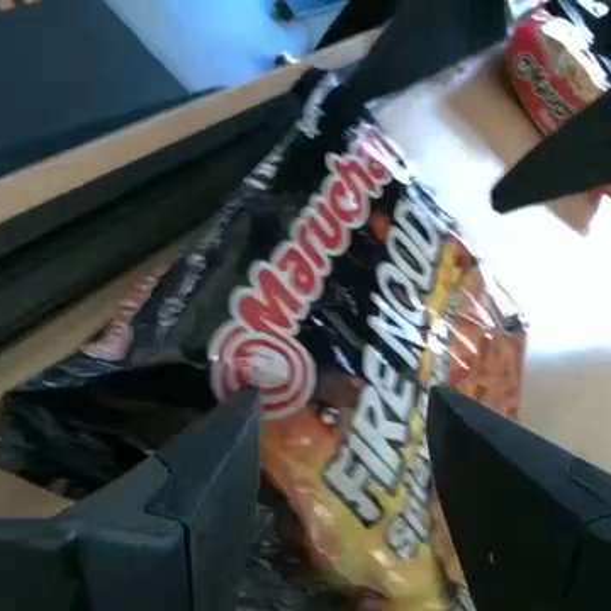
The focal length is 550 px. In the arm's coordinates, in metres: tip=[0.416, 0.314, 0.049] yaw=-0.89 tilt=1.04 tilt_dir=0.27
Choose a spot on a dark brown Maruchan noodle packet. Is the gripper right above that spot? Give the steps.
Dark brown Maruchan noodle packet: at (330, 304)
Spot straight below the gripper: (310, 423)
Offset right in the picture ≈ 0.002 m
Offset up in the picture ≈ 0.028 m
Picture right, in the arm's axes = (cos(yaw), sin(yaw)) = (cos(-0.89), sin(-0.89)) = (0.629, -0.777)
Picture up, in the arm's axes = (-sin(yaw), cos(yaw)) = (0.777, 0.629)
Move = offset right · picture right + offset up · picture up = 0.002 · (0.629, -0.777) + 0.028 · (0.777, 0.629) = (0.023, 0.016) m
Goal = tip + move = (0.416, 0.314) + (0.023, 0.016) = (0.439, 0.330) m
Length of the move = √(0.023² + 0.016²) = 0.028 m
Lined up (within 0.02 m)? 0.028 ≥ 0.02, so no
